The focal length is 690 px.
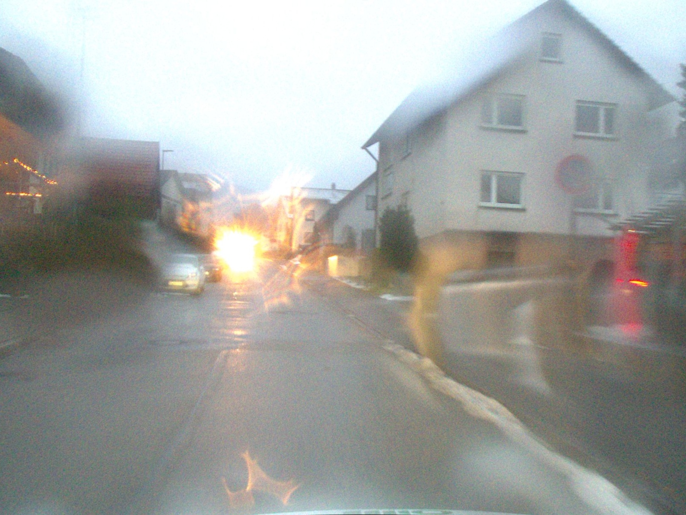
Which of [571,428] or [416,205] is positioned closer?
[571,428]

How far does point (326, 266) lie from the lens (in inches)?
1960

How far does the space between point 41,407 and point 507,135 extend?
22.7 meters

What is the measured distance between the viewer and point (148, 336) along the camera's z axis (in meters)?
13.6

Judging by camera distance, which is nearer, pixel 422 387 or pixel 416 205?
pixel 422 387

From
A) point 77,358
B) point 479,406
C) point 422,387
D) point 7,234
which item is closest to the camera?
point 479,406

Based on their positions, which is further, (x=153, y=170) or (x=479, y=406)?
(x=153, y=170)

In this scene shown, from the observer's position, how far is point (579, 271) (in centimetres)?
2716

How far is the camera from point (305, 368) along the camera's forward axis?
32.9 ft

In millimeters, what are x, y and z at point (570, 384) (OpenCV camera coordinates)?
(2737, 1461, 8286)

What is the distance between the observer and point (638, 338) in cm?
1037

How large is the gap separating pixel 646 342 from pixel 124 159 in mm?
39022

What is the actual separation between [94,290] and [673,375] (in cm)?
1999

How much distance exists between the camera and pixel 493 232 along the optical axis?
87.7 feet

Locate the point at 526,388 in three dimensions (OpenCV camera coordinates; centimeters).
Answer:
(216, 146, 807)

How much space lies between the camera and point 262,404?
7.67m

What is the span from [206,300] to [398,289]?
733 centimetres

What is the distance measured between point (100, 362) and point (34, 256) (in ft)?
35.5

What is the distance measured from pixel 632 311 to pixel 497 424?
14023 millimetres

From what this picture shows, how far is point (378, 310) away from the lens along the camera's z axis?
20507mm

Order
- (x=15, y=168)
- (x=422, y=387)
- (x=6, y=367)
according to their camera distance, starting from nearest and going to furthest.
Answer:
(x=422, y=387) < (x=6, y=367) < (x=15, y=168)

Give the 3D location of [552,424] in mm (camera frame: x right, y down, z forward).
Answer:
(1956, 1482, 6404)

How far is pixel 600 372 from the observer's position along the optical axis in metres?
8.80
